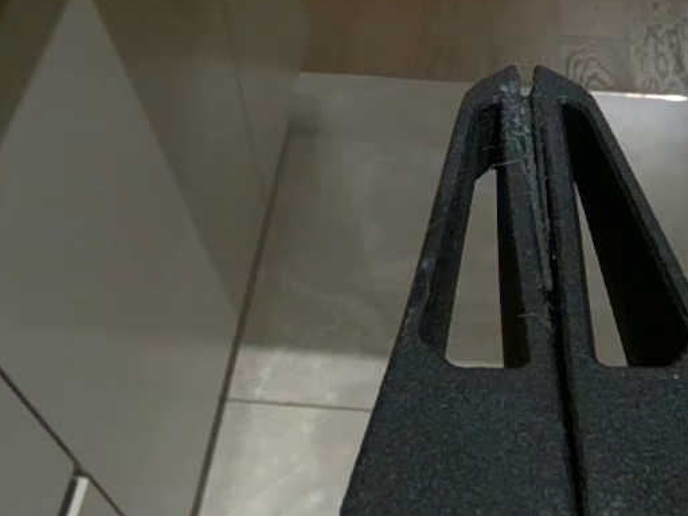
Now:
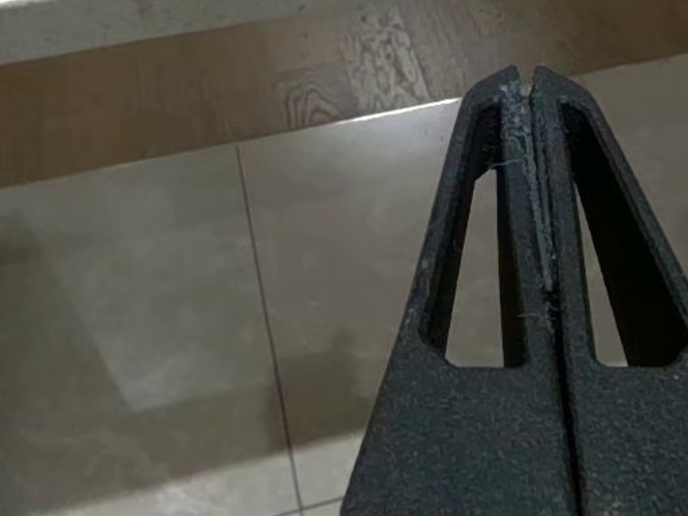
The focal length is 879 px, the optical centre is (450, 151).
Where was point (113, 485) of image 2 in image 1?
[350, 345]
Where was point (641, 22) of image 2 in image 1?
out of view
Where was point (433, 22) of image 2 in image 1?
out of view
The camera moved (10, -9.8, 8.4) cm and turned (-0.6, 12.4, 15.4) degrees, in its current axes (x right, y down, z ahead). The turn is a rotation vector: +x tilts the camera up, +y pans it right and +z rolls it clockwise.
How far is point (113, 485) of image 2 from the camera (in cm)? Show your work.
Match in image 1: (350, 345)
Lens distortion: small
Without the rotation = (350, 345) rotated by (0.6, -12.4, -15.4) degrees = (210, 390)
Disparity in x = 210 − 113 = 97 px
Pixels from centre = 210 − 450 = -240 px
Depth = (focal length × move right − pixels from centre × move ahead) / disparity = (879 × 10 − (-240) × 8.4) / 97 = (8790 − (-2016)) / 97 = 10806 / 97 = 111.4 cm
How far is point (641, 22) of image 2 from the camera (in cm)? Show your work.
Match in image 1: out of view, so can't triangulate
Estimated depth ≈ 171.2 cm
